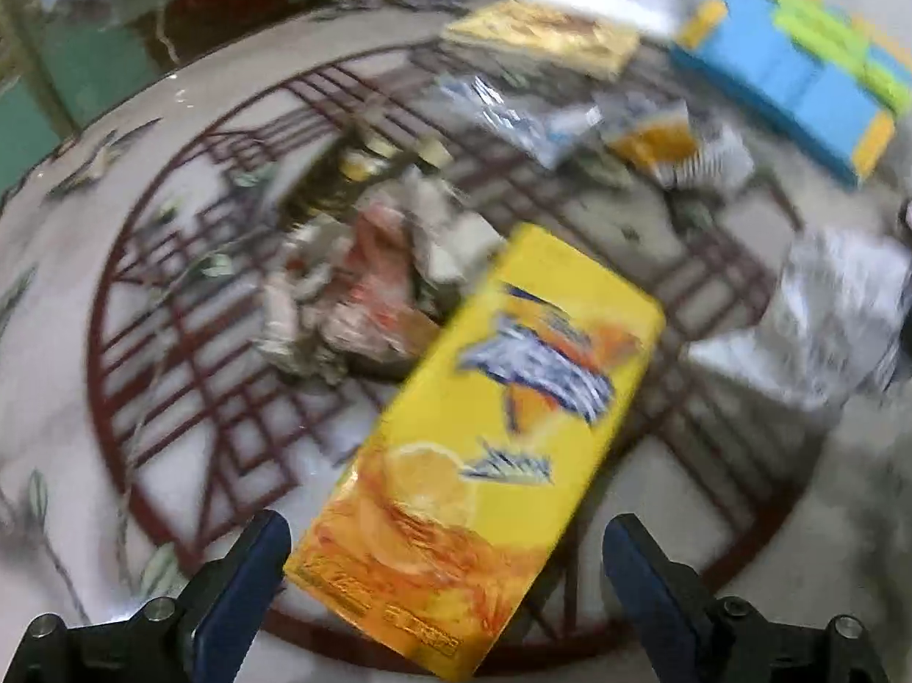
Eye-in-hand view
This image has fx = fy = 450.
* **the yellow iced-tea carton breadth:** 6 cm
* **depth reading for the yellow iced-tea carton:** 11 cm
